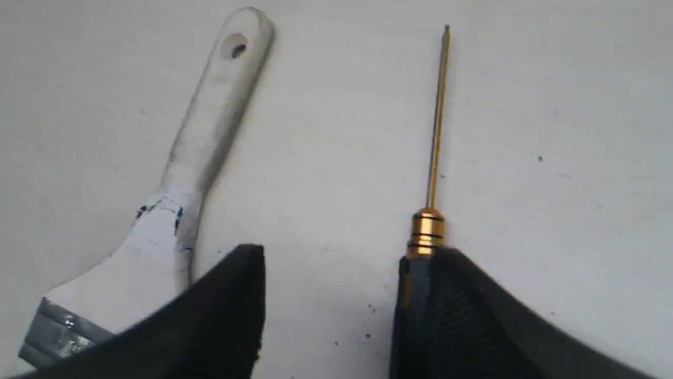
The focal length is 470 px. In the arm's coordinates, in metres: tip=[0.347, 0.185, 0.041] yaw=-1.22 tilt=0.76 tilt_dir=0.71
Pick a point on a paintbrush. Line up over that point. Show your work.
Paintbrush: at (205, 132)
Going straight down, the gripper lands at: (396, 300)
Offset right in the picture ≈ -0.089 m
Offset up in the picture ≈ 0.076 m
Picture right, in the arm's axes = (cos(yaw), sin(yaw)) = (cos(-1.22), sin(-1.22)) = (0.344, -0.939)
Picture up, in the arm's axes = (-sin(yaw), cos(yaw)) = (0.939, 0.344)
Move = offset right · picture right + offset up · picture up = -0.089 · (0.344, -0.939) + 0.076 · (0.939, 0.344) = (0.041, 0.110) m
Target = tip + move = (0.347, 0.185) + (0.041, 0.110) = (0.388, 0.295) m
Length of the move = √(0.041² + 0.110²) = 0.117 m
Lined up to begin with (within 0.02 m)? 0.117 ≥ 0.02, so no
